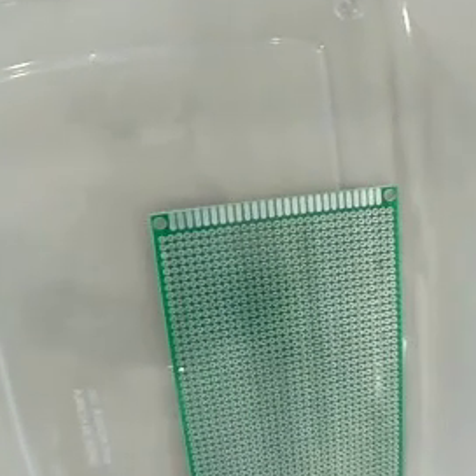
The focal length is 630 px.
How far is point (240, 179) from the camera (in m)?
0.186
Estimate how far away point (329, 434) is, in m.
0.222
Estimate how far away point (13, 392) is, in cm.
19.2
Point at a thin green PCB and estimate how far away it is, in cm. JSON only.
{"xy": [279, 287], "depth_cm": 19.9}
